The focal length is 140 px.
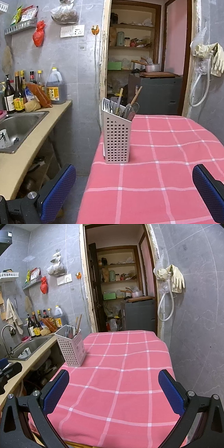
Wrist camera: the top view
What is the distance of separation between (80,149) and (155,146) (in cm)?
83.6

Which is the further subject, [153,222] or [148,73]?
[148,73]

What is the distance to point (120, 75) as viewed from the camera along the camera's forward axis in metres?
2.21

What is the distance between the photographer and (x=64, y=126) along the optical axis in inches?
42.76

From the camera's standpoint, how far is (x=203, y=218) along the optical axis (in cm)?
17.5

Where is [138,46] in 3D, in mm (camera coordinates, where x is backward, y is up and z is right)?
(-2100, 1081, 395)

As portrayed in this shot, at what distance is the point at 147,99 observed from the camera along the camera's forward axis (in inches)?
56.50

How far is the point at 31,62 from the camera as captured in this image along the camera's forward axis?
90.1 cm

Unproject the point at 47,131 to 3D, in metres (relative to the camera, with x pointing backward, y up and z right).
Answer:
(-0.570, -0.079, -0.285)

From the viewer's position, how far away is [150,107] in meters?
1.47

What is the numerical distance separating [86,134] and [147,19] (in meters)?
2.03

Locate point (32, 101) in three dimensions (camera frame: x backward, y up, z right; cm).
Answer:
(-80.6, 7.5, -52.1)

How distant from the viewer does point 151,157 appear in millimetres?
412

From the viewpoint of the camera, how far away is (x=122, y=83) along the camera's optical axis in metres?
2.21

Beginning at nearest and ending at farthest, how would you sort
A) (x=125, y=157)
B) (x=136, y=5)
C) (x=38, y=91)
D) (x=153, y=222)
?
(x=153, y=222) → (x=125, y=157) → (x=38, y=91) → (x=136, y=5)

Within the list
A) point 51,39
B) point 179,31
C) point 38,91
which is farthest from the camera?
point 179,31

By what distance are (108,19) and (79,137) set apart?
0.93m

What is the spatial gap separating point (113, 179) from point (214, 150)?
1.249 feet

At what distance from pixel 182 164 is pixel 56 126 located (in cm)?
98.2

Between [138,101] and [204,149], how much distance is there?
105.8 cm

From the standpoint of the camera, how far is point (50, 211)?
0.205ft

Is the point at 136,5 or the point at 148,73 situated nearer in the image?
the point at 148,73
